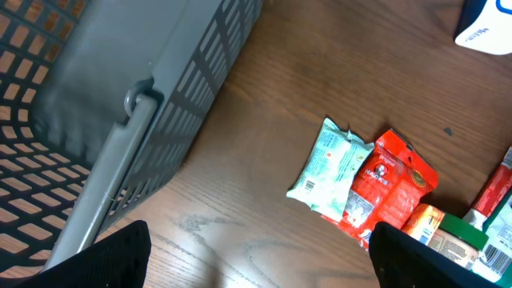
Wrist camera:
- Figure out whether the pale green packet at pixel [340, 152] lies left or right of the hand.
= right
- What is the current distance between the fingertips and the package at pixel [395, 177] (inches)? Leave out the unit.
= 13.2
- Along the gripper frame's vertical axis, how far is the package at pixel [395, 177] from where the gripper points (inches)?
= 5.2 down
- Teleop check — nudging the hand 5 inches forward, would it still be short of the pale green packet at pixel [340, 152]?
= yep
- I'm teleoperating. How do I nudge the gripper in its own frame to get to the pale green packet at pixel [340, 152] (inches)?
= 4.7 right, 4.1 down, 10.4 forward
